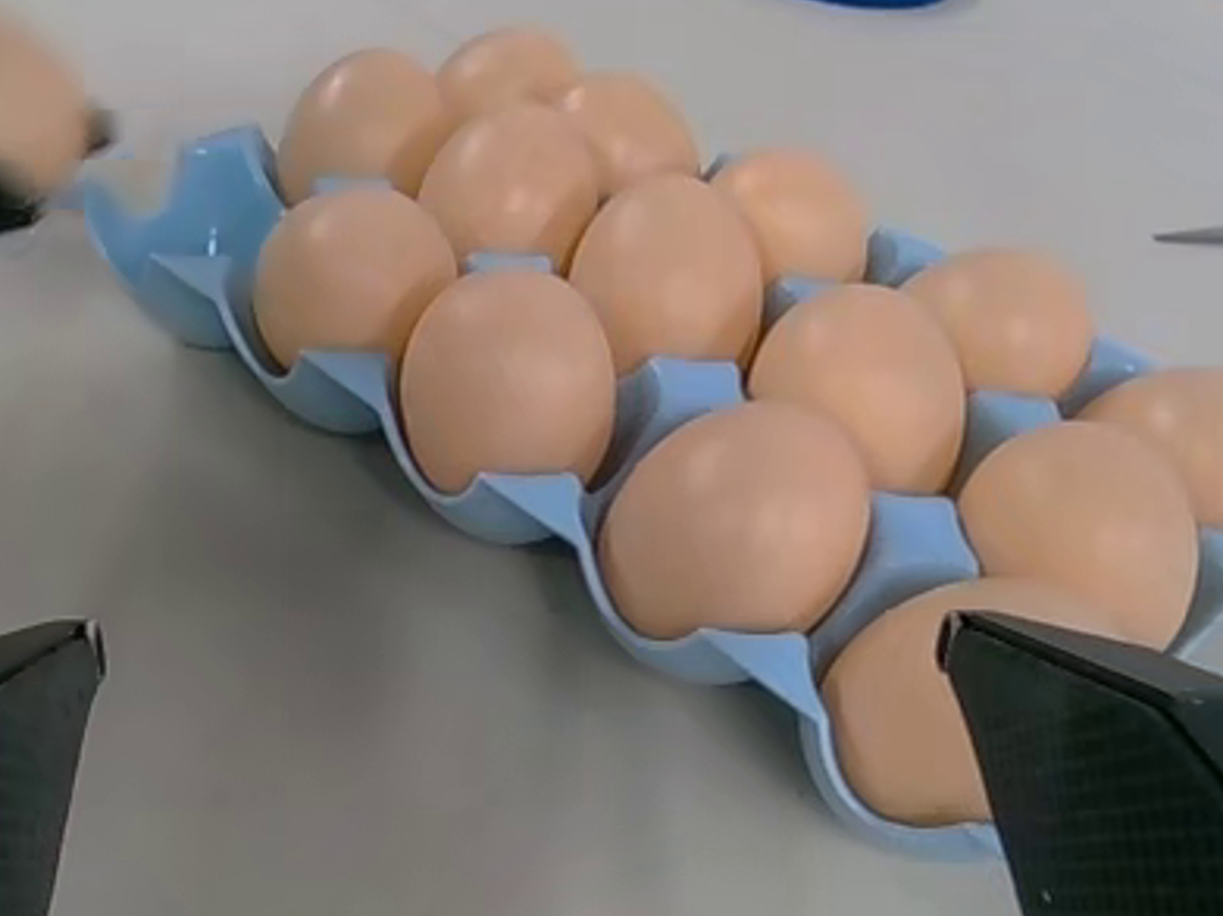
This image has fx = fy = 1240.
**Question:** Can you tell whether the egg at pixel (730,529) is broader than 2cm? Return a boolean.
**Answer:** True

